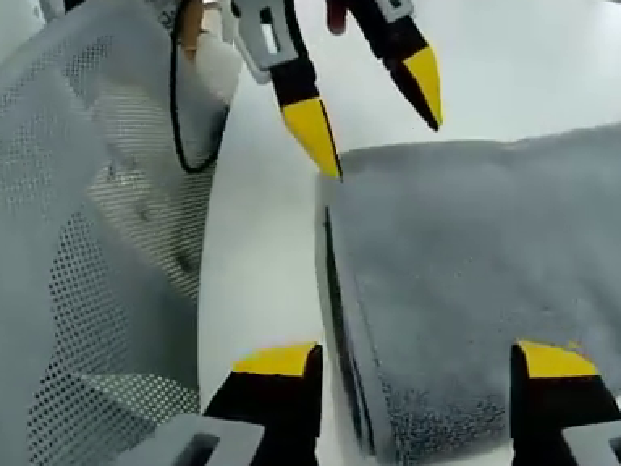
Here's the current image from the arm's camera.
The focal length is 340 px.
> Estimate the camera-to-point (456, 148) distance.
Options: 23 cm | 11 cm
23 cm
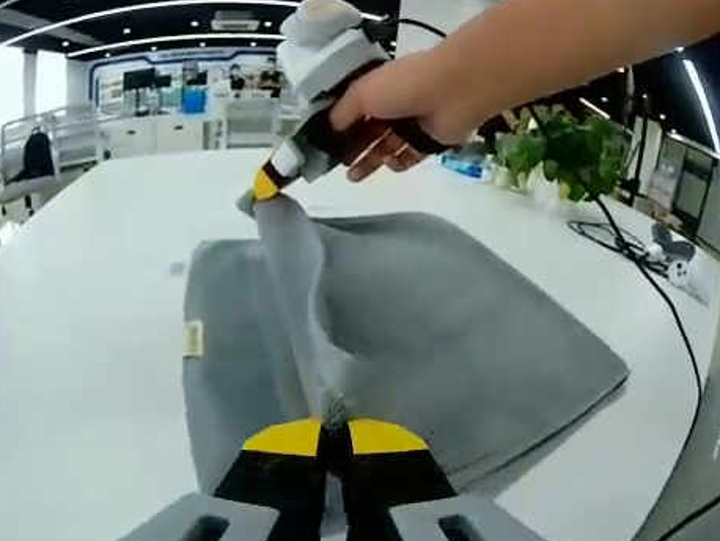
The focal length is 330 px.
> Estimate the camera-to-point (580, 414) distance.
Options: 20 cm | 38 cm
20 cm
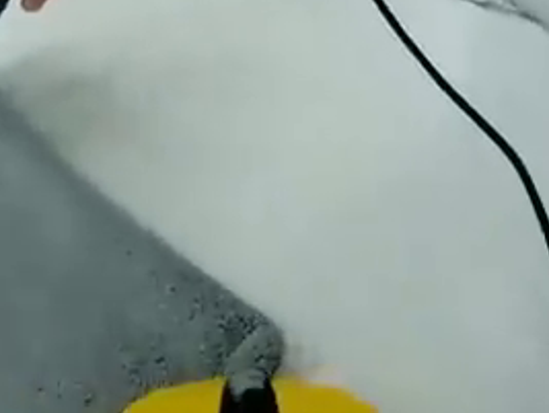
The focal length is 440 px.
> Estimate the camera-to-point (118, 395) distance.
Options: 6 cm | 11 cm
11 cm
